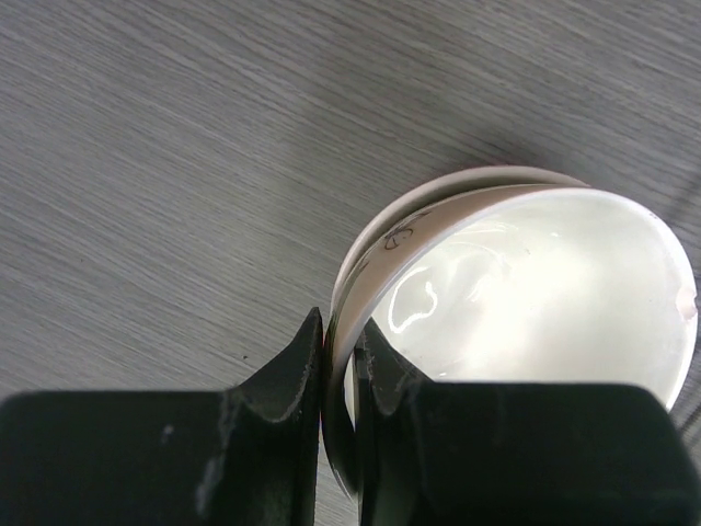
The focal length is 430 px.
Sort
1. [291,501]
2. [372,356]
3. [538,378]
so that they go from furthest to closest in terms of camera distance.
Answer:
1. [538,378]
2. [372,356]
3. [291,501]

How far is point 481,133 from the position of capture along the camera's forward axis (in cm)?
19.1

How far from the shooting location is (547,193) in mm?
113

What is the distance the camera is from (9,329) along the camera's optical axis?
0.885ft

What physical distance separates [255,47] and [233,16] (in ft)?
0.054

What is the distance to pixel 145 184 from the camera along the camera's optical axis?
0.225 m

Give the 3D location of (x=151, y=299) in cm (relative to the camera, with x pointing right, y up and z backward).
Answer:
(-11.5, -2.0, -24.5)

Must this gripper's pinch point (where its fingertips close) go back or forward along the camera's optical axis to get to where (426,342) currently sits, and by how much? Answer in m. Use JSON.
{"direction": "forward", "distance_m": 0.036}

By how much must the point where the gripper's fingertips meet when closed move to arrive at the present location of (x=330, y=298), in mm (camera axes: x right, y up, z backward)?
(-8, 1, -76)

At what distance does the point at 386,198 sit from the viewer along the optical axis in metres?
0.206

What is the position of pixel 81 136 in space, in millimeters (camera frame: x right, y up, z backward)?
(-142, 68, -224)

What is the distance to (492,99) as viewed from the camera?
186mm

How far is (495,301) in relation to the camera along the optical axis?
0.180m

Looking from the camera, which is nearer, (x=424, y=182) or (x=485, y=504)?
(x=485, y=504)

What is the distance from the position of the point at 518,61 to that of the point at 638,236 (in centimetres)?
9.7

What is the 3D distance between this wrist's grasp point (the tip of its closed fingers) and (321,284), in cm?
7.7

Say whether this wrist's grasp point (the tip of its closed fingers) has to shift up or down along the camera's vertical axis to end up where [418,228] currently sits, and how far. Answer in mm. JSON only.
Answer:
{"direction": "up", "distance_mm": 28}

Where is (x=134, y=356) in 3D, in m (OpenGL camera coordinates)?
(-0.132, -0.055, -0.259)

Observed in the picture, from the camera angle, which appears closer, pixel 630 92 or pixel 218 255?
pixel 630 92

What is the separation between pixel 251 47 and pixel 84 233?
14.0 cm

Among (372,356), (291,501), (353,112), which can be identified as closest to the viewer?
(291,501)

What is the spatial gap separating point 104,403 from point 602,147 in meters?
0.208

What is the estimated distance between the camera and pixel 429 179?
7.89 inches

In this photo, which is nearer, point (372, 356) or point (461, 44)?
point (372, 356)

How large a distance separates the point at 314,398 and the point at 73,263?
0.763 ft

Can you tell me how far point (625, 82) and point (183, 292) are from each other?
0.236m

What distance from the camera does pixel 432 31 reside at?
0.599ft
